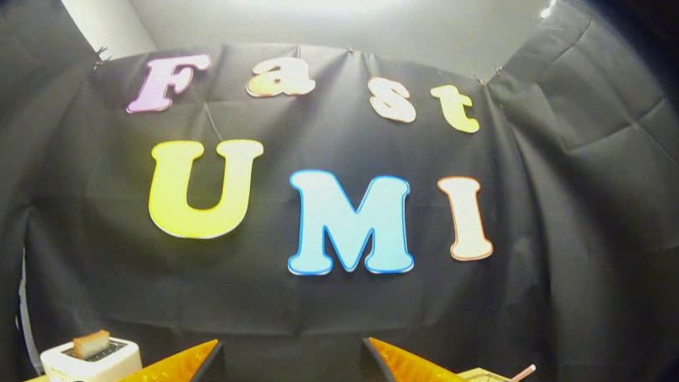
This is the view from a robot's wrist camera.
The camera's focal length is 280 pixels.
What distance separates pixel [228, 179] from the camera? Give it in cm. 63.4 centimetres
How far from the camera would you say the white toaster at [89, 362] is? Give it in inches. 7.5 inches
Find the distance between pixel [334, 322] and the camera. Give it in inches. 21.7 inches
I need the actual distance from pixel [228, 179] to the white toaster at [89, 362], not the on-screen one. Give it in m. 0.544 metres
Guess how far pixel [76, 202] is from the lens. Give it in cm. 49.0 centimetres
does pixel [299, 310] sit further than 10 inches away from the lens yes
